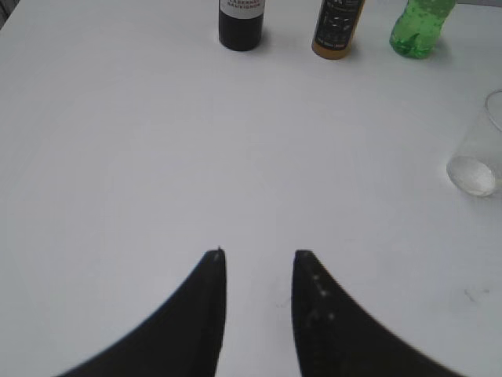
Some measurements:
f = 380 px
Which direction and how far sideways to align the fingertips with the cup seen at (479,148) (m)? A rough figure will do. Tell me briefly. Looks like 0.22 m to the right.
How far must the end effector move forward until its tips are level with the cup seen at (479,148) (m)? A rough figure will do. Tell me briefly. 0.27 m ahead.
